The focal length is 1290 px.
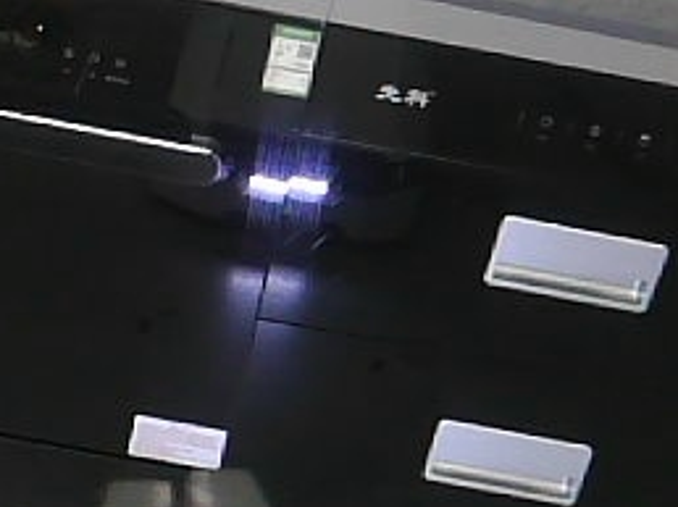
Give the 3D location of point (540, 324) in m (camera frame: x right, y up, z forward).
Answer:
(0.200, -0.072, 1.350)

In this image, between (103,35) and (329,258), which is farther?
(329,258)

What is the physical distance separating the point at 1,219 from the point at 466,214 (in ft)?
1.494

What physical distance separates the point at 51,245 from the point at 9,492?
30.7 centimetres

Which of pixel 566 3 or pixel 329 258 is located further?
pixel 329 258

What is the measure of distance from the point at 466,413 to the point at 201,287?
12.33 inches

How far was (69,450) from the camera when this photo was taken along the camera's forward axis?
4.505ft

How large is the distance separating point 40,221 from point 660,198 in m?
0.599

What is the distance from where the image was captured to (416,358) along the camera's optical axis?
4.454ft

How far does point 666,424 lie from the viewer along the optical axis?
4.627 ft

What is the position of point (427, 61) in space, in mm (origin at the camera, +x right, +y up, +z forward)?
(80, 178, 1223)

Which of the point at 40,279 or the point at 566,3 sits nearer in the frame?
the point at 566,3

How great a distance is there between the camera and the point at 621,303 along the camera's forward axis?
4.416ft

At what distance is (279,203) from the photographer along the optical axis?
1.271m

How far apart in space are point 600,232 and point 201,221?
1.274 ft

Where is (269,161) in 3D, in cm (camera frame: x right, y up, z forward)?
(-6.7, 8.8, 125.1)

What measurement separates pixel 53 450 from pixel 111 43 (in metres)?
0.457

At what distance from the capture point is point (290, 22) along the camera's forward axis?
1196mm

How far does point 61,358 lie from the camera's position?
1322 millimetres

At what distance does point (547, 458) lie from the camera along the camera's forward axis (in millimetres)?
1420

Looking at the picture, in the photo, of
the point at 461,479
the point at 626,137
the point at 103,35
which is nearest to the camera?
the point at 103,35

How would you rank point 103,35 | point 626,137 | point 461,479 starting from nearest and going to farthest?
point 103,35 → point 626,137 → point 461,479

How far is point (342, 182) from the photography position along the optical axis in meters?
1.267
